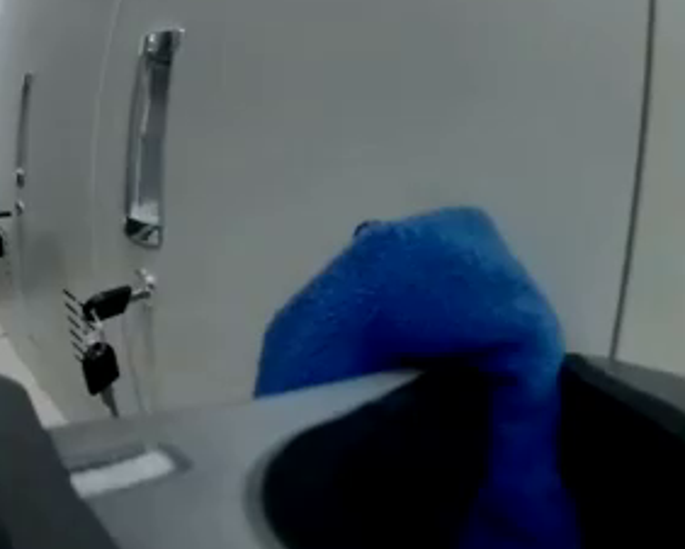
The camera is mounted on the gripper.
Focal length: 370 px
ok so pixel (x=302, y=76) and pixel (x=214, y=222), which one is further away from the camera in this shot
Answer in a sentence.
Depth comparison of pixel (x=302, y=76) and pixel (x=214, y=222): the farther is pixel (x=214, y=222).
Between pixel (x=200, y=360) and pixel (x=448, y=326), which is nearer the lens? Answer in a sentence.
Looking at pixel (x=448, y=326) and pixel (x=200, y=360), what sits nearer the lens is pixel (x=448, y=326).
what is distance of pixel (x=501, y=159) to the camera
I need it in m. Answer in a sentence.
The estimated depth of pixel (x=501, y=159) from the camera is 0.095m.
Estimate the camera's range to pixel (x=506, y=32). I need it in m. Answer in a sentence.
From where the picture was taken, pixel (x=506, y=32) is about 0.085m away.
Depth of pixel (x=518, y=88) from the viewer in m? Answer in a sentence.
Seen from the camera, pixel (x=518, y=88) lies at a depth of 0.087m.
